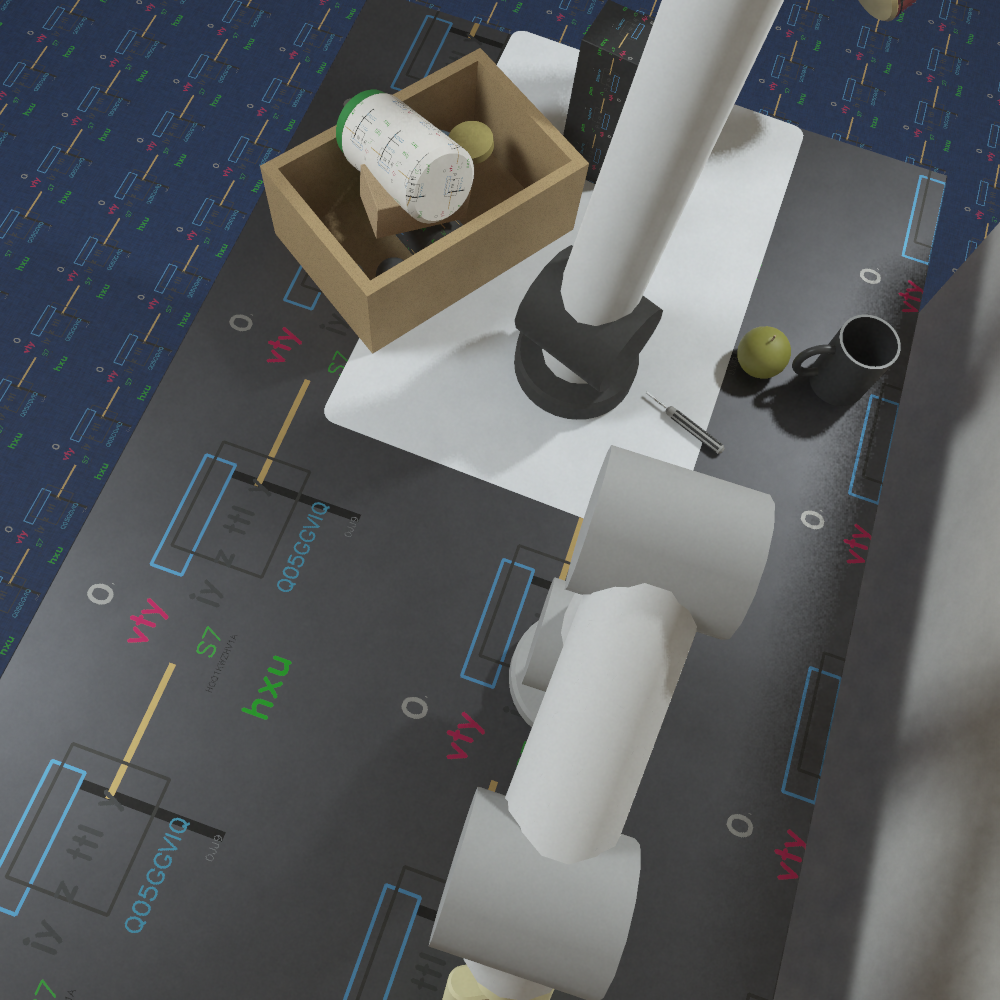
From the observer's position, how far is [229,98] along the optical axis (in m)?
2.122

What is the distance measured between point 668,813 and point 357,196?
0.792 metres

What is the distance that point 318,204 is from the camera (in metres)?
1.151

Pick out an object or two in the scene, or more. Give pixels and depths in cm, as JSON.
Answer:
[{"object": "cap", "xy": [474, 139], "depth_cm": 112.6}, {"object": "jar", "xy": [405, 155], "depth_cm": 99.0}]

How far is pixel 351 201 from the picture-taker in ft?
3.892

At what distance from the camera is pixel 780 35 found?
2.309 m

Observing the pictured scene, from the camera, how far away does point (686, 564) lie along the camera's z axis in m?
0.591

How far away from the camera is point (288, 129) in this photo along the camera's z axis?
210.5 cm

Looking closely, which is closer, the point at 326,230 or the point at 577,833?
the point at 577,833

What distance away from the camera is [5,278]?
1.925 m

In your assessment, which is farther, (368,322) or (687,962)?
(368,322)

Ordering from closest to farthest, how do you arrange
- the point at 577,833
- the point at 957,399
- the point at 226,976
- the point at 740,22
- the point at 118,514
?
the point at 577,833
the point at 740,22
the point at 226,976
the point at 118,514
the point at 957,399

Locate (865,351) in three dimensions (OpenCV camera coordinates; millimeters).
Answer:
(424, -172, 1131)

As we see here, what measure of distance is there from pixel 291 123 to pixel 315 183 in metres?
1.119

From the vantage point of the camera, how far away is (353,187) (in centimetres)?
116.8

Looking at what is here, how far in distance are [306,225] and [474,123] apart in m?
0.247

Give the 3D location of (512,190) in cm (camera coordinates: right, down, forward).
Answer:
(1.5, -38.4, 121.0)

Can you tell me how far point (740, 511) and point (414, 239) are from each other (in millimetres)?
646
